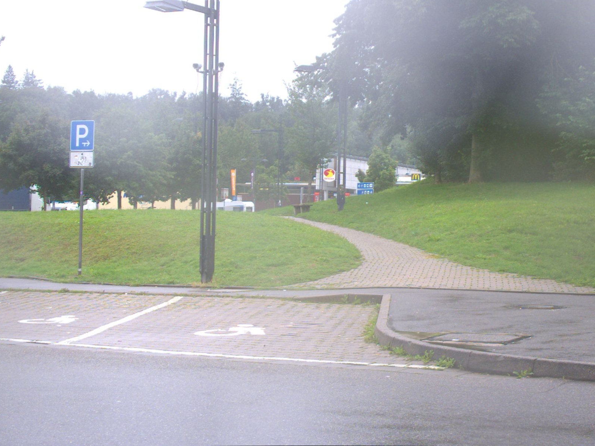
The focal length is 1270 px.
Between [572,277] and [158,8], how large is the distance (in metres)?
8.40

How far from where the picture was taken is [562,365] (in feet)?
36.1

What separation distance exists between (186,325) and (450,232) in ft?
50.9

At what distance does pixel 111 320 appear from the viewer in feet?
57.7

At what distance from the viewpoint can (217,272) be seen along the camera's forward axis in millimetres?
23187

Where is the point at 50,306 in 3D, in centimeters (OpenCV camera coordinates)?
(-381, 128, 1973)

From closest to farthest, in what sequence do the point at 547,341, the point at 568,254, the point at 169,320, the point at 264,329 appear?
the point at 547,341 → the point at 264,329 → the point at 169,320 → the point at 568,254

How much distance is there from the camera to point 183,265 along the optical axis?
26.1 m

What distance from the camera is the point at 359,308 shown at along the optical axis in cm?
1863

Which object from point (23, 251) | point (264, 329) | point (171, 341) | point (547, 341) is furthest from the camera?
point (23, 251)

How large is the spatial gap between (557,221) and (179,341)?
16.6 meters

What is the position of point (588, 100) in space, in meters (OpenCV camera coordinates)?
(9.91, -4.17, 43.34)

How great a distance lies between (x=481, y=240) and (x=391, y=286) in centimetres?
803

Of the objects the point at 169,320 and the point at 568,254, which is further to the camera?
the point at 568,254

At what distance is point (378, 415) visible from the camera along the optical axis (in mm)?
9321

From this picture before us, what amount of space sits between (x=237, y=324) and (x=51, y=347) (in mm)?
3081

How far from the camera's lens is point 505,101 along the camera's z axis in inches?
1788

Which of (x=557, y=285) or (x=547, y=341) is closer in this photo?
(x=547, y=341)

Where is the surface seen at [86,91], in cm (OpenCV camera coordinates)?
(-418, -258, 2530)

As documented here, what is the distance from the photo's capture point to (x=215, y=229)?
28665 mm

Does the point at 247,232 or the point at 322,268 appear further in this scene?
the point at 247,232

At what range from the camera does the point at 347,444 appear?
818cm

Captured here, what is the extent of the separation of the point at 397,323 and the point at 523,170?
120 ft
